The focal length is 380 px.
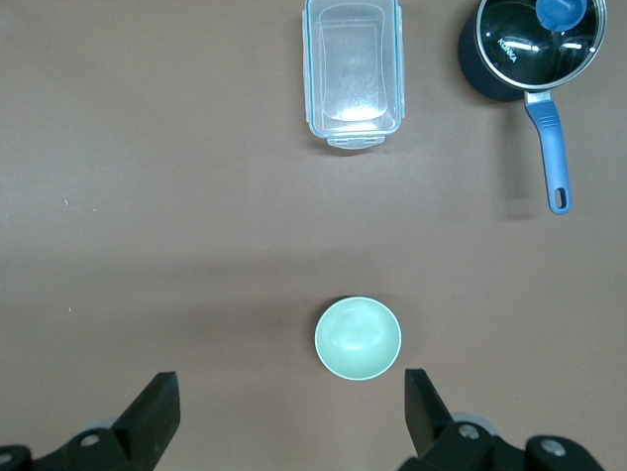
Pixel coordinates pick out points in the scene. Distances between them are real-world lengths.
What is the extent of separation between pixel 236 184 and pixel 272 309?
216 mm

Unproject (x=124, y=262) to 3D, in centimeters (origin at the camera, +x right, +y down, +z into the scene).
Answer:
(-31.9, 4.5, 64.7)

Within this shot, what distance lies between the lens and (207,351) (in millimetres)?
655

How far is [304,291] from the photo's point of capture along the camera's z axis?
0.64 metres

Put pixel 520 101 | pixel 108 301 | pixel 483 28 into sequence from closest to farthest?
pixel 483 28
pixel 520 101
pixel 108 301

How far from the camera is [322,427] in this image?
0.66 m

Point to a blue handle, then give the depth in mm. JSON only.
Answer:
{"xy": [553, 151], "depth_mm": 521}

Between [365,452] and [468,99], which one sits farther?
[365,452]

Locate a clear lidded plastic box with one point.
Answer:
[354,72]

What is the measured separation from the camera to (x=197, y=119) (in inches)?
24.46

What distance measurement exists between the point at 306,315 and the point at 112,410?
38.4cm

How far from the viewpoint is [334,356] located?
62.1cm

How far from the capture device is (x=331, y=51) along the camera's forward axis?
21.76 inches

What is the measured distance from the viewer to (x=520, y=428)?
649mm

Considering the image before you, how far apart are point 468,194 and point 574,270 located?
0.22 m

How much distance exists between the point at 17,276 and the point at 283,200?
1.561 ft

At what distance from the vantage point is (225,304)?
0.65 meters

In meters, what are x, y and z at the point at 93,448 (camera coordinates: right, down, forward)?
(-0.058, 0.056, 0.100)
